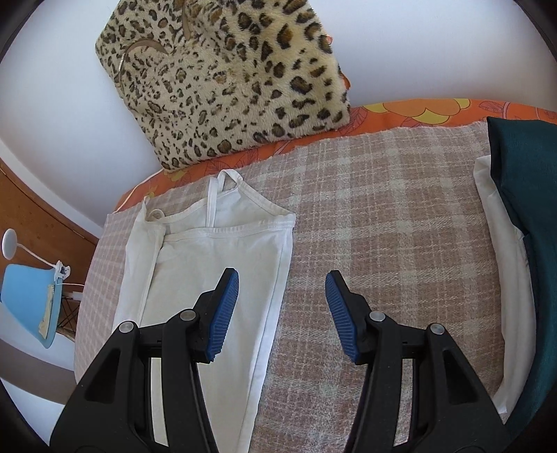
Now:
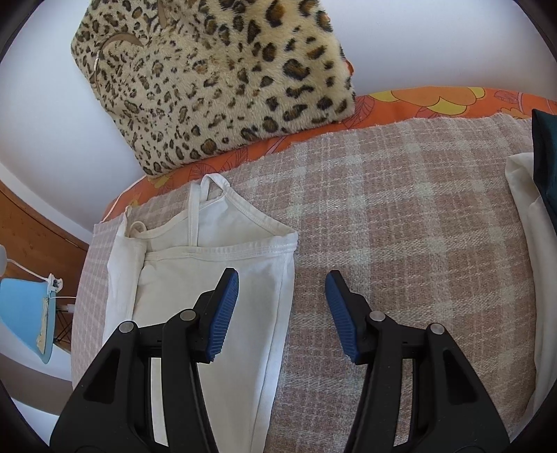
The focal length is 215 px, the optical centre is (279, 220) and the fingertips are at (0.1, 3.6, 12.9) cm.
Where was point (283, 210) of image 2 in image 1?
[285, 199]
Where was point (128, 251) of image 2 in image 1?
[148, 234]
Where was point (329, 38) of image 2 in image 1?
[328, 59]
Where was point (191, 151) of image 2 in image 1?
[209, 149]
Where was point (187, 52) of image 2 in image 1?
[209, 63]
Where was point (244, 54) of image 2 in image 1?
[258, 70]
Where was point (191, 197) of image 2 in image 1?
[210, 188]
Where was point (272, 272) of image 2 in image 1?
[275, 242]
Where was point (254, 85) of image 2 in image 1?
[265, 96]
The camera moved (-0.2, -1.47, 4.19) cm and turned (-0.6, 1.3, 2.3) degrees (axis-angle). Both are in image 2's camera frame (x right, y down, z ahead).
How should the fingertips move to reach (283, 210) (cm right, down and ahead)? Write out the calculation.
Same point in image 1: (285, 199)
Lens distortion: small
Corrected for the turn = (285, 199) rotated by (0.6, -1.3, -2.3) degrees = (279, 197)
Shift in y = 197 − 210 = -13 px
Pixels from centre = 197 − 220 = -23 px
Depth = (focal length × move down − pixels from centre × move ahead) ÷ shift = (215 × (-1.47) − (-23) × 4.19) ÷ (-13) = (-316.05 − (-96.37)) ÷ (-13) = -219.68 ÷ (-13) = 16.9 cm
Right of the camera = (x − centre x) × depth ÷ focal length = (283 − 279) × 16.9 ÷ 215 = 0.3 cm
Down from the camera = (y − centre y) × depth ÷ focal length = (210 − 220) × 16.9 ÷ 215 = -0.8 cm
Offset = (right, down, depth) − fingertips = (0.3, -0.8, 16.9) − (0.1, 3.6, 12.9) = (0.2, -4.4, 4.0) cm
If I closed now, would that point be between the fingertips? no
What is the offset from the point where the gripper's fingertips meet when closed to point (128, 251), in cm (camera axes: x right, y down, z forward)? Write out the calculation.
Same point in image 1: (148, 234)
Lens distortion: too large to triangulate
Depth ≈ 23.1 cm
Right of the camera ≈ -19.9 cm
Down from the camera ≈ 4.0 cm
Offset = (right, down, depth) − fingertips = (-19.9, 4.0, 23.1) − (0.1, 3.6, 12.9) = (-20.0, 0.4, 10.2) cm
If I closed now, would that point be between the fingertips? no
